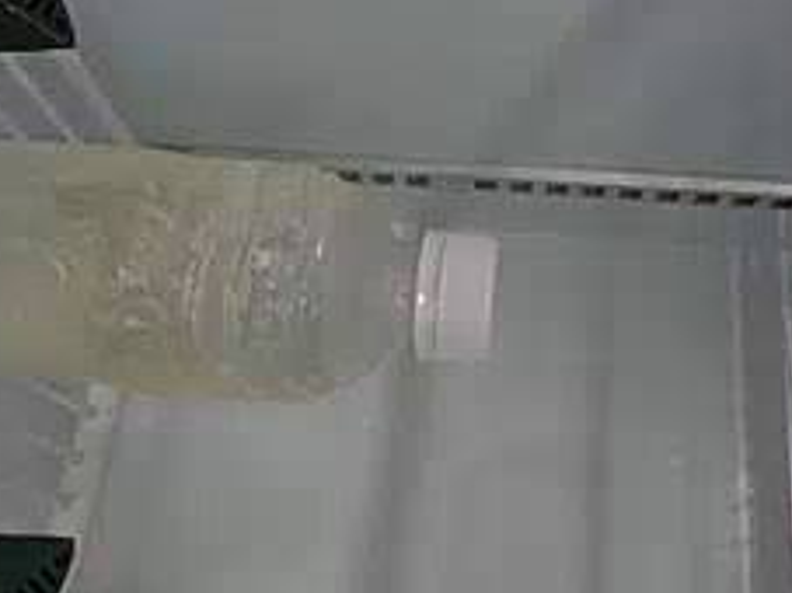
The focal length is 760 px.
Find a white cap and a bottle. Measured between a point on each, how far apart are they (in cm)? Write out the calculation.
White cap: pixel (458, 256), depth ≈ 16.9 cm
Bottle: pixel (165, 273), depth ≈ 16.4 cm
Difference across the image ≈ 6.4 cm
Depth difference = 16.9 − 16.4 = 0.5 cm
Total distance = √(difference across the image² + depth difference²) = √(6.4² + 0.5²) = 6.4 cm
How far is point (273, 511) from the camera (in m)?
0.30
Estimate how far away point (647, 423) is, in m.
0.30
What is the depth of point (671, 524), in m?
0.28
